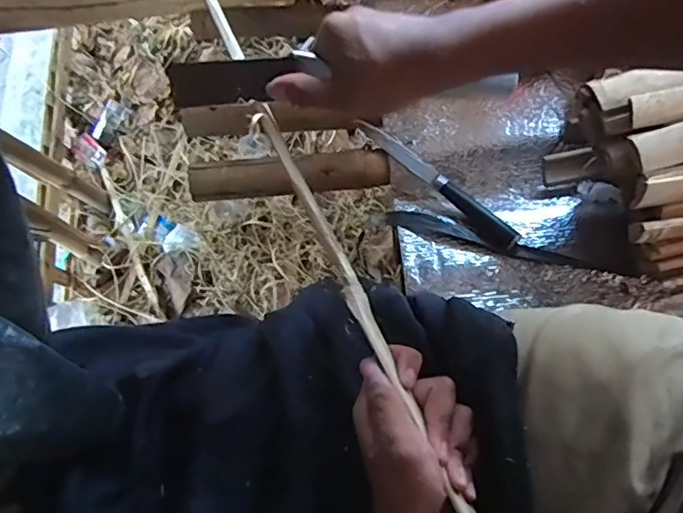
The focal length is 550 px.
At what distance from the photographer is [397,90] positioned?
399 mm

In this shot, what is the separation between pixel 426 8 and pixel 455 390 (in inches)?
19.71

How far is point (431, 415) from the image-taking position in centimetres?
37.2

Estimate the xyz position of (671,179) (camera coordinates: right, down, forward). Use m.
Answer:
(0.276, -0.065, 0.457)

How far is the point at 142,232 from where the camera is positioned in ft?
3.77

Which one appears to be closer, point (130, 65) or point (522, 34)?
point (522, 34)

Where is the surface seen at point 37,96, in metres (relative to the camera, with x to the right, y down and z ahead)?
(-0.781, -0.411, 1.406)

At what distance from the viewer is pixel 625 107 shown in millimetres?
467

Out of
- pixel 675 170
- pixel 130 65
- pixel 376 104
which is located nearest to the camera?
pixel 376 104

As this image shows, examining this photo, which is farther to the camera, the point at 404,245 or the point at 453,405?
the point at 404,245

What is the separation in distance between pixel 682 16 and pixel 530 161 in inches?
11.24

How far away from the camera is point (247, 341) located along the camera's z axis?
545mm

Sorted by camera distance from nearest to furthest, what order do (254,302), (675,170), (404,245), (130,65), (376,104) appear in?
(376,104), (675,170), (404,245), (254,302), (130,65)

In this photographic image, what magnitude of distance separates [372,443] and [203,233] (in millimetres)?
812

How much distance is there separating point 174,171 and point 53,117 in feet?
1.03

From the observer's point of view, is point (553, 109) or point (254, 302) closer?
point (553, 109)

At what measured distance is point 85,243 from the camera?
3.338 feet

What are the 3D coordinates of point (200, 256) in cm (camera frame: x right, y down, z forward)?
(-28.3, -0.1, 109.6)

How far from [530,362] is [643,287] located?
0.25m

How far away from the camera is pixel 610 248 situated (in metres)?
0.57

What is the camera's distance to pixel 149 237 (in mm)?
1141

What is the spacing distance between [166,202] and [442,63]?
873 mm

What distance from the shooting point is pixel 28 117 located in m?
1.40
